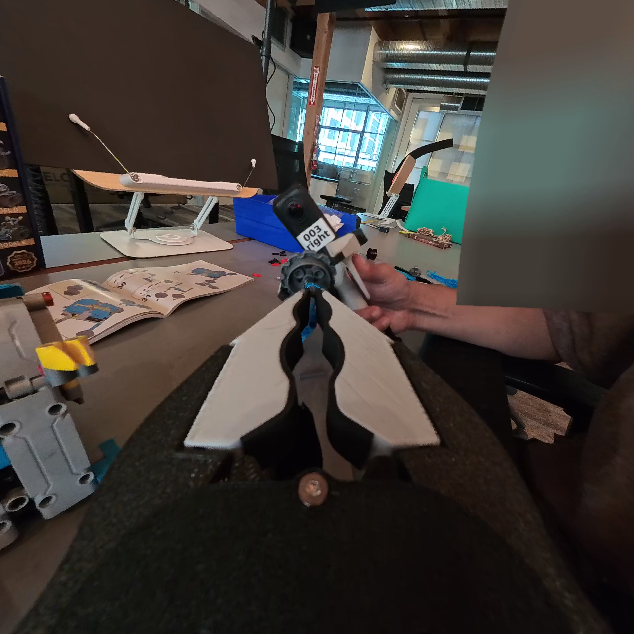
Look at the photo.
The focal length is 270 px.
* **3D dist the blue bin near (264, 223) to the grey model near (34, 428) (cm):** 63.7
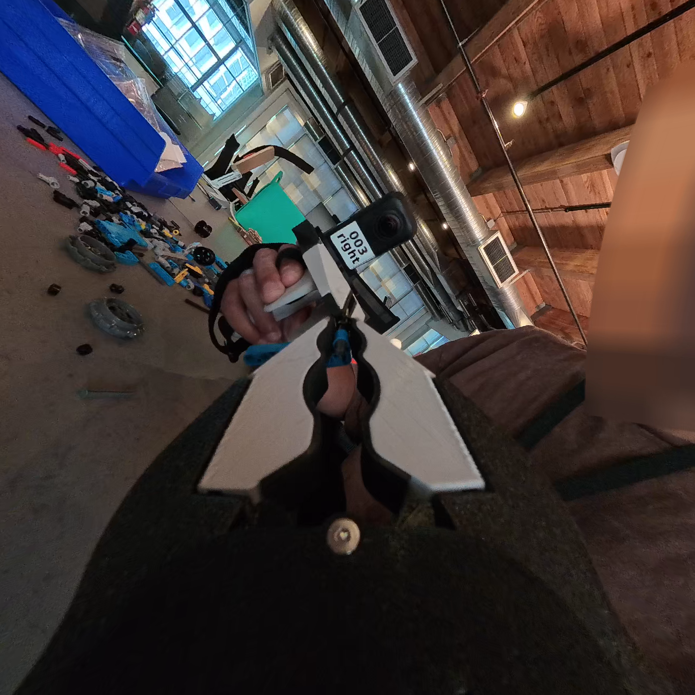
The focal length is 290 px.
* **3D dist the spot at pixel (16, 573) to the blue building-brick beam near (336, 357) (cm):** 14.4
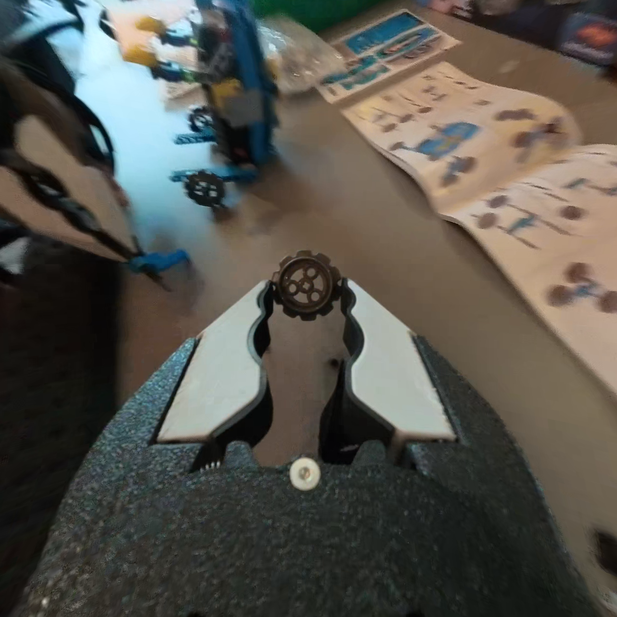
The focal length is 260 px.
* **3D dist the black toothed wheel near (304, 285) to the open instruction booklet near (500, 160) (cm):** 20.3
